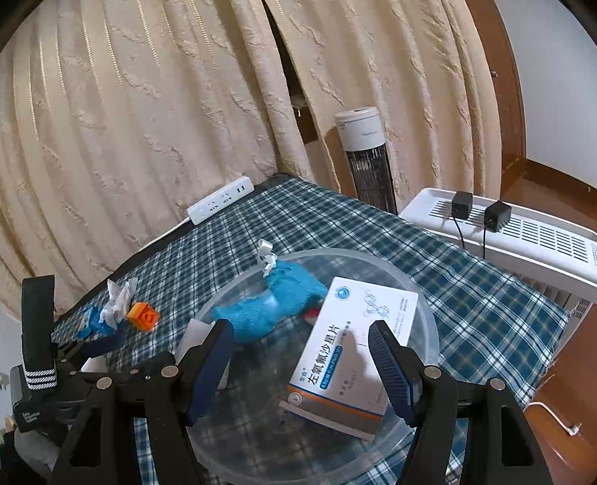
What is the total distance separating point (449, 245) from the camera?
0.23 metres

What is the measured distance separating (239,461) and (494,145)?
1.33 metres

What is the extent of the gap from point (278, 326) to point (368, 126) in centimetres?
51.4

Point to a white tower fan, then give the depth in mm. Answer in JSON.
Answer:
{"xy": [364, 156], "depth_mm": 601}

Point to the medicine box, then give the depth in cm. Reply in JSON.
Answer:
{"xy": [355, 354], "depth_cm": 13.4}

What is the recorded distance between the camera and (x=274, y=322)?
0.715 feet

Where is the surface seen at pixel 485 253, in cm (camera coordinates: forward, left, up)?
(36.5, -35.9, -1.5)

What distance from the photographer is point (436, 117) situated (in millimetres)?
671

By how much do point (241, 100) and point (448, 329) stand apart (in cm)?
64.1

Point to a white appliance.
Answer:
[516,239]

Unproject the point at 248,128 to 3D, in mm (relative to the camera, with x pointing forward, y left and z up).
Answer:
(579, 130, 300)

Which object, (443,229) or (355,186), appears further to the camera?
(355,186)

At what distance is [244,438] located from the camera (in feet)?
0.46

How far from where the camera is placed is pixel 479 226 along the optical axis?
0.41 m

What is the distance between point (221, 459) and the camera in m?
0.13

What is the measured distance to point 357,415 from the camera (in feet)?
0.36

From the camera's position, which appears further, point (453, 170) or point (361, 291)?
point (453, 170)

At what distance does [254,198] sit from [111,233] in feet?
1.37

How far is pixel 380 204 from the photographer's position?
27.16 inches
